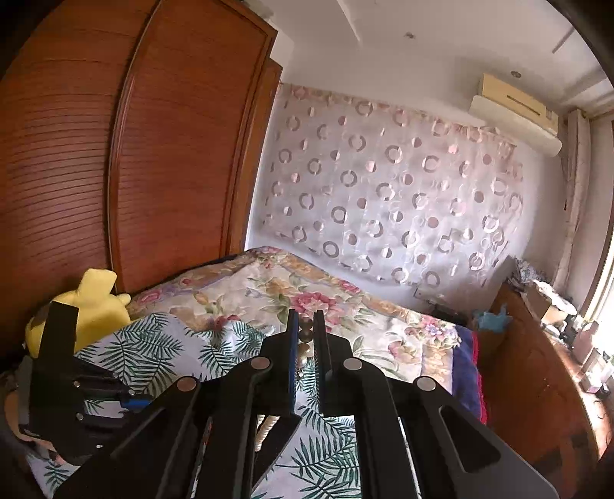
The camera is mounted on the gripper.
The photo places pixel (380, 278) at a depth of 201 cm.
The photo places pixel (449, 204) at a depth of 159 cm.
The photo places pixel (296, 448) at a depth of 26 cm.
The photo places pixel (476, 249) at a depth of 156 cm.
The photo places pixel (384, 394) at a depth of 6 cm.
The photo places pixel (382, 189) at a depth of 180 cm.
